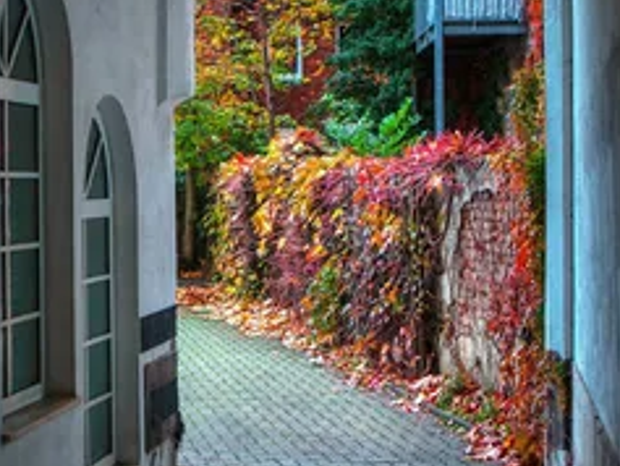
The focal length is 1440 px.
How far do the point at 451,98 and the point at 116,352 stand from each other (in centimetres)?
2043

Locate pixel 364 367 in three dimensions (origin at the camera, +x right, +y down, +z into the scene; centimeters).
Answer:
(65, 163, 1759)

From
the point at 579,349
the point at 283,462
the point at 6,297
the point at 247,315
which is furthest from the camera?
the point at 247,315

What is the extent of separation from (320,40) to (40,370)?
25.3 metres

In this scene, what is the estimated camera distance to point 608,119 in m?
6.81

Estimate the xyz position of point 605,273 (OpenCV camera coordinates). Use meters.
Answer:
(1.38, 0.19, 6.95)

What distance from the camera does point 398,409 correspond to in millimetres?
15069

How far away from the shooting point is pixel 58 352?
28.0 ft

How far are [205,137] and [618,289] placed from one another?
2394cm

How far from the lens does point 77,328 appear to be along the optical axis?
8556mm

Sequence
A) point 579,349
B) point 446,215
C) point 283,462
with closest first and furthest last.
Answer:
point 579,349 < point 283,462 < point 446,215

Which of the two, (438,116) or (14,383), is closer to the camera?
(14,383)

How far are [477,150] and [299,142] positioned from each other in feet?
26.6

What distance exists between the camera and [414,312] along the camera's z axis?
16706 millimetres

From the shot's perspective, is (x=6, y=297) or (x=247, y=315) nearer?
(x=6, y=297)

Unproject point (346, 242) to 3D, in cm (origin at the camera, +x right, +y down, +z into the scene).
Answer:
(46, 12, 1860)

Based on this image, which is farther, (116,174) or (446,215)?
(446,215)

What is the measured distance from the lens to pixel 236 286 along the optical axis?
2508 centimetres

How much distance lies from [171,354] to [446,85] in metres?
19.4

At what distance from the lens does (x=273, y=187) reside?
22.6 m

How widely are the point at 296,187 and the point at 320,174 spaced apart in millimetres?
1245

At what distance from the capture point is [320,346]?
64.0 feet

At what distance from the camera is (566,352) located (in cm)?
1050
